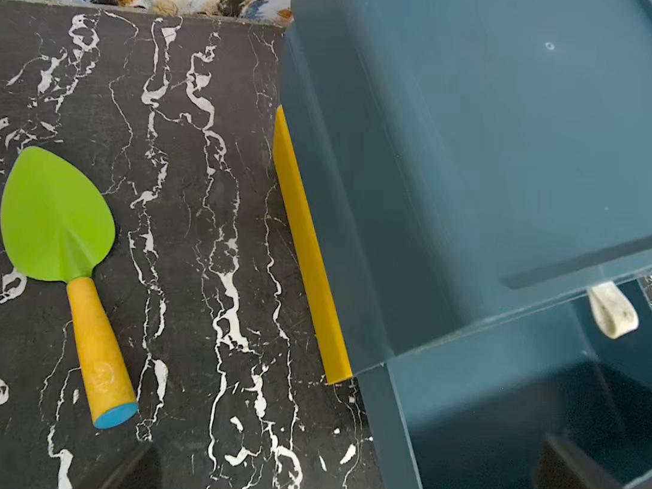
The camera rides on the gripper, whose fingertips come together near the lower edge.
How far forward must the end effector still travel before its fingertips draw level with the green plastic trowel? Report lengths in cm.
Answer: 21.6 centimeters
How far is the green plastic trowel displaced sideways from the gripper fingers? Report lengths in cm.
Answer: left: 22.4 centimeters
